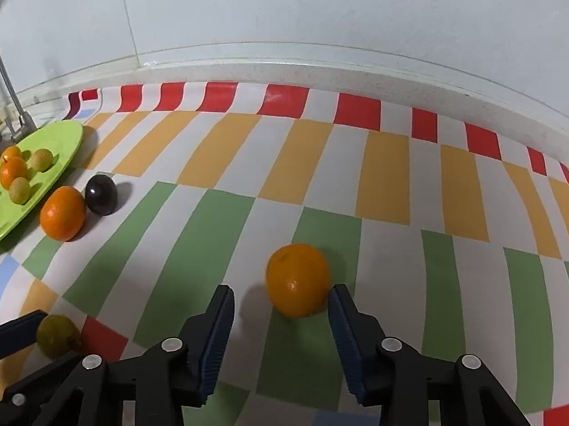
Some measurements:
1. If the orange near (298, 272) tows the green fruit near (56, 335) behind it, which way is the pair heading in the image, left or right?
right
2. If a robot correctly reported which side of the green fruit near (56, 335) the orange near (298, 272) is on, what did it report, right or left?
right
